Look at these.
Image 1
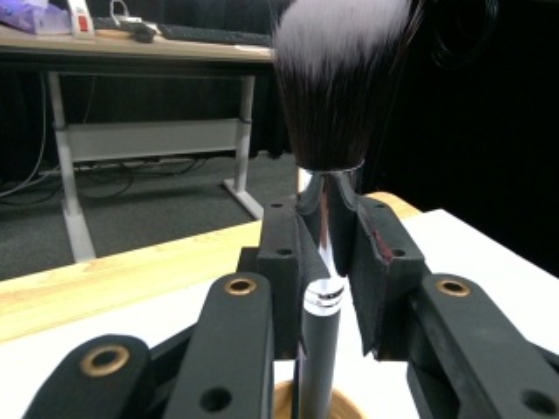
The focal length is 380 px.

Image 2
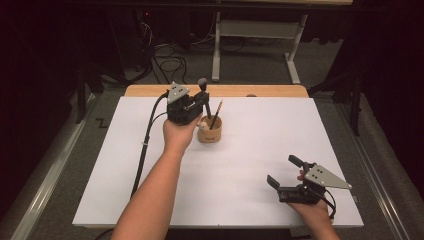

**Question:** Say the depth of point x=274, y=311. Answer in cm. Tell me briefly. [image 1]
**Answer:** Roughly 8.0 cm.

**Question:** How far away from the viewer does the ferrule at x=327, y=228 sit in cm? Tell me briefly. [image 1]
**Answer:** The depth is 9.1 cm.

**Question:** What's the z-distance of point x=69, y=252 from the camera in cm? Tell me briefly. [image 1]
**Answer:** That's 145.7 cm.

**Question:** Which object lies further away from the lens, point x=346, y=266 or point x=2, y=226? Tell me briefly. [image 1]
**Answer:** Point x=2, y=226, it's more distant.

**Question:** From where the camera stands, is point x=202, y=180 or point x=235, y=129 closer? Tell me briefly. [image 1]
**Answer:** Point x=235, y=129, I think.

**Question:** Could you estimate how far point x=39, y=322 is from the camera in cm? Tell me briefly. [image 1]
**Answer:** The depth is 32.6 cm.

